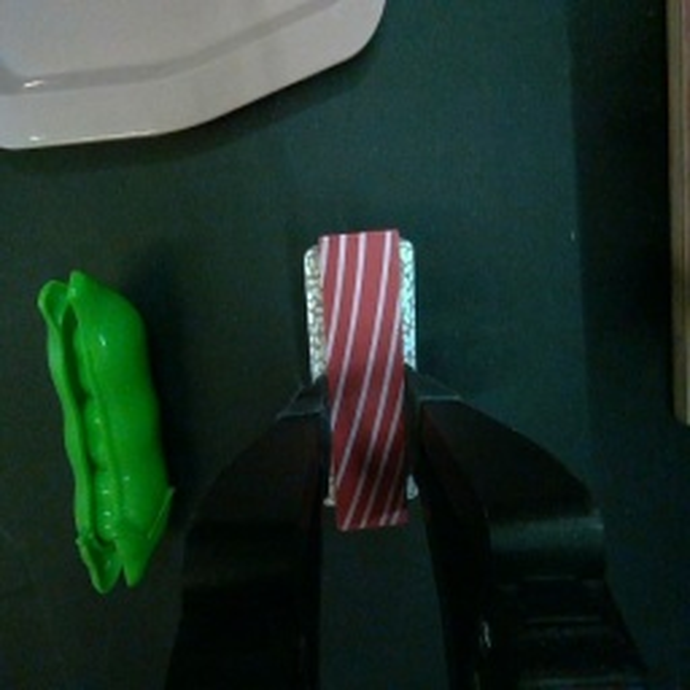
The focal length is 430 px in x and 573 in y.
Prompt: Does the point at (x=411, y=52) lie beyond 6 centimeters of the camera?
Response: yes

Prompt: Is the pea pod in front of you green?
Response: Yes, the pea pod is bright green.

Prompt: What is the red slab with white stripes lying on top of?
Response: The striped red slab is on top of a pale, bumpy block that looks like sushi rice.

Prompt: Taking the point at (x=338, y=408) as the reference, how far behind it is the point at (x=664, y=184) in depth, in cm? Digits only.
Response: 2.1

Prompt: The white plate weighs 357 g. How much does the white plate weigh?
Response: The white plate weighs 357 g.

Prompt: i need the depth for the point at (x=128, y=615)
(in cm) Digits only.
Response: 17.8

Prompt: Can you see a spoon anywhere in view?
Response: No, there isn't one.

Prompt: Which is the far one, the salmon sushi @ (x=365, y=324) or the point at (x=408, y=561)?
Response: point at (x=408, y=561)

